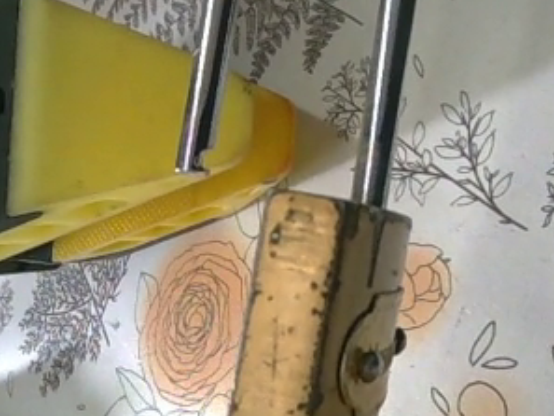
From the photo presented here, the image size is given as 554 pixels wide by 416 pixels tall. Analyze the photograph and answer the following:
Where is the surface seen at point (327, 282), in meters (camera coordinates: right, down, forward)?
(0.005, 0.007, 0.066)

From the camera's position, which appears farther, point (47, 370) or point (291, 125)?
point (47, 370)

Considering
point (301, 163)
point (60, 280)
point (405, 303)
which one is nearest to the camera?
point (405, 303)

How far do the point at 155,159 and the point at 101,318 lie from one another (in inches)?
3.65

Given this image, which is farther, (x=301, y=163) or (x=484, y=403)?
(x=301, y=163)

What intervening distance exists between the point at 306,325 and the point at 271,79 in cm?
11.7

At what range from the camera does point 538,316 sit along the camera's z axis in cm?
11.3

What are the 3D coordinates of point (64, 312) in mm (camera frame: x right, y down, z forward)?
(-62, 30, 212)

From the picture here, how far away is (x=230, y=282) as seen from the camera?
0.165 metres

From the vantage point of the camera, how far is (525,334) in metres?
0.113

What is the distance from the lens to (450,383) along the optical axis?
0.120m

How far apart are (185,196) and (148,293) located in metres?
0.054

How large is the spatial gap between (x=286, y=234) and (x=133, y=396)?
124 mm

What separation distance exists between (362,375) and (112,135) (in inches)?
2.43

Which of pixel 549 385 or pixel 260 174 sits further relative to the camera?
pixel 260 174

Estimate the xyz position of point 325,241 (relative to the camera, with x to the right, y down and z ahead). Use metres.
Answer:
(0.004, 0.003, 0.066)

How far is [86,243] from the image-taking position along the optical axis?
0.153 m

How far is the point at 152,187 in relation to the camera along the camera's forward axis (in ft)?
0.396

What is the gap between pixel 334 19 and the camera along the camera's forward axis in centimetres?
16.6

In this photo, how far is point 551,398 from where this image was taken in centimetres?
10.8

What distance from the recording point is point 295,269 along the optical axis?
2.65 inches

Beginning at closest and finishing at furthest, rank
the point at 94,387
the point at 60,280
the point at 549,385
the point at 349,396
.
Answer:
1. the point at 349,396
2. the point at 549,385
3. the point at 94,387
4. the point at 60,280
